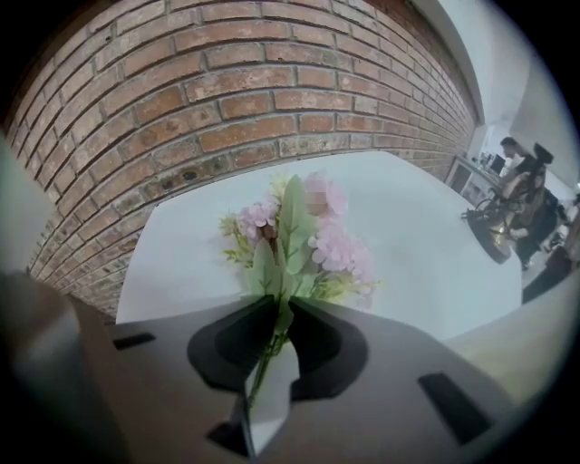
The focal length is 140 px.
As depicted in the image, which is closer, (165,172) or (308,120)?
(165,172)

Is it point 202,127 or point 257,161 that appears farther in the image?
point 257,161

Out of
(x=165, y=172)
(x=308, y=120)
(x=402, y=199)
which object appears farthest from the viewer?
(x=308, y=120)

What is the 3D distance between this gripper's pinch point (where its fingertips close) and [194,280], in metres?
0.11

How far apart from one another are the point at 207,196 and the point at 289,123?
0.849ft

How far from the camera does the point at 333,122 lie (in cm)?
31.0

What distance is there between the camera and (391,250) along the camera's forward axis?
0.499 ft

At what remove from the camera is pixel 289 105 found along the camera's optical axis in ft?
0.83

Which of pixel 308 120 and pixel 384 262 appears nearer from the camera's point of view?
pixel 384 262

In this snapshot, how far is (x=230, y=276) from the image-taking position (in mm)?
152

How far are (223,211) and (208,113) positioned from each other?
0.705ft

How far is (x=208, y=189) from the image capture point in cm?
29.3

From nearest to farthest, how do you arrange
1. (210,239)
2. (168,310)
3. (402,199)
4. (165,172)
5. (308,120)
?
(168,310) < (210,239) < (402,199) < (165,172) < (308,120)

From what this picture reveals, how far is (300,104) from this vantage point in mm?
257

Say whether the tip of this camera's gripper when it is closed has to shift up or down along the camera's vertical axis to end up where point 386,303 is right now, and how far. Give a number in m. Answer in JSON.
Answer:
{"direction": "down", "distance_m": 0.023}

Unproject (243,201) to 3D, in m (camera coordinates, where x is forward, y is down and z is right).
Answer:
(0.246, -0.055, -0.075)

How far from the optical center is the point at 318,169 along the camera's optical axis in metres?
0.31

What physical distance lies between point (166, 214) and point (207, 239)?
0.540 ft

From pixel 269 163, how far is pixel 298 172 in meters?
0.09

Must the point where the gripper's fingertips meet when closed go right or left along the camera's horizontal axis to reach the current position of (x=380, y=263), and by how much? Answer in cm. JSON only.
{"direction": "right", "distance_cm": 12.5}

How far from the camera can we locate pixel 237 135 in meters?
0.26

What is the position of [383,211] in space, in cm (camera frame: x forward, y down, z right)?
(20.0, -3.3, 16.9)

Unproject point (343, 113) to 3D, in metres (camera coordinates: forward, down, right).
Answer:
(0.297, -0.333, 0.171)

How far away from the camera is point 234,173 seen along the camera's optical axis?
0.32m

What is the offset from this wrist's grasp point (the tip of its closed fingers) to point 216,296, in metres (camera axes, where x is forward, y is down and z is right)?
(0.030, 0.021, -0.069)

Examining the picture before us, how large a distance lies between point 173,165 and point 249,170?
0.19 metres

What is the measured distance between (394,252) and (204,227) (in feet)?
0.94
